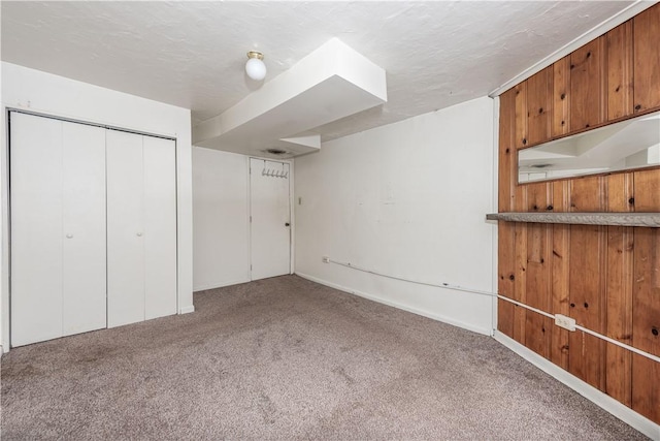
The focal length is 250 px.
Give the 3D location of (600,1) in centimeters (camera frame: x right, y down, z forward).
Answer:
(143, -116, 133)

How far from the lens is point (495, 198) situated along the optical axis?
7.61ft

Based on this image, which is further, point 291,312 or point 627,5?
point 291,312

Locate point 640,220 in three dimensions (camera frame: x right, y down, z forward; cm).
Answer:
(150, 0, 121)

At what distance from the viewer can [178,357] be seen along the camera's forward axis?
1993mm

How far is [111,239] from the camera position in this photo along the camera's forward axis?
2.50 m

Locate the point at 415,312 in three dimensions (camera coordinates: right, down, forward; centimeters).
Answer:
(99, 107, 293)

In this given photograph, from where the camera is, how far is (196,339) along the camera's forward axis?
2.29 metres

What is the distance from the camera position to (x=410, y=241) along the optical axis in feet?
9.84

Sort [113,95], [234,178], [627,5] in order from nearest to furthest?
[627,5]
[113,95]
[234,178]

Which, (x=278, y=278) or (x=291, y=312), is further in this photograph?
(x=278, y=278)

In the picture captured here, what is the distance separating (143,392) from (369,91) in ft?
8.38

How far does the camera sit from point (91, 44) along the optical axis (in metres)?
1.75

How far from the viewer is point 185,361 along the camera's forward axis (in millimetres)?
1939

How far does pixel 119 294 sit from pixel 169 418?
170 centimetres

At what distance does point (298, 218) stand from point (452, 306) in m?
2.90

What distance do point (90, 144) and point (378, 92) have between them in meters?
2.70

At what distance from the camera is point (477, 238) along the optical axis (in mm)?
2457

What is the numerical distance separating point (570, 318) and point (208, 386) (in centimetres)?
248

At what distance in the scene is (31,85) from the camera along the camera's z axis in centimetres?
209

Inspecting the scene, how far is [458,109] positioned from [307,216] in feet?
9.03

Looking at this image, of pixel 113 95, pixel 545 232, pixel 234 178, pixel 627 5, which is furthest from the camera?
pixel 234 178

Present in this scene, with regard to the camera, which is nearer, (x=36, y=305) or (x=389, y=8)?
(x=389, y=8)
